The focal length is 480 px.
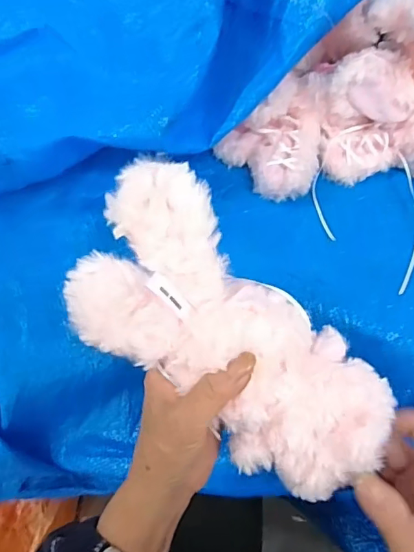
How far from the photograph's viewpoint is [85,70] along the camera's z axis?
1.420ft

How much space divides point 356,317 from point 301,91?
21.9cm

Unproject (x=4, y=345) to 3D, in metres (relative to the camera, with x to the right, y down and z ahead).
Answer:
(-0.163, 0.060, 0.389)

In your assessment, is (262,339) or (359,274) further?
(359,274)

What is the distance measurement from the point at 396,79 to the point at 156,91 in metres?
0.209

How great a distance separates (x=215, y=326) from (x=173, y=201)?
0.079m

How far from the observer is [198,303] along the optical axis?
293mm

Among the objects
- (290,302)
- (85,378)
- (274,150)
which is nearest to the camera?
(290,302)

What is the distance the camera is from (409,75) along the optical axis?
0.451 meters

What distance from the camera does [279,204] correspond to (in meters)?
0.462

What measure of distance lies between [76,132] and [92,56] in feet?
0.232

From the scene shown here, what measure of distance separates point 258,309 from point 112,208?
10.8cm

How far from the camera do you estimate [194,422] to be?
0.278 metres

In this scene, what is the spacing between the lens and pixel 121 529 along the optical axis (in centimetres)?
29.1

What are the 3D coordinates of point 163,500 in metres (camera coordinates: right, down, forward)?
(-0.027, 0.144, 0.287)

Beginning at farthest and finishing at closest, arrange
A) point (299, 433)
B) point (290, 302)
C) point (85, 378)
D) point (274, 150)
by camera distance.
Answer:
point (274, 150) → point (85, 378) → point (290, 302) → point (299, 433)

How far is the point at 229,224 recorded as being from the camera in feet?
1.468

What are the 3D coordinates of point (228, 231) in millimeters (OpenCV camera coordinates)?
(20, -36, 442)

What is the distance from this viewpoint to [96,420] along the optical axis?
42.5 cm

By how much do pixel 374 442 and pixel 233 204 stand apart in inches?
10.54

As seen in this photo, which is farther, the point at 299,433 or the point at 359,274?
the point at 359,274

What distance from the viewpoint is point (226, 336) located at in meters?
0.280
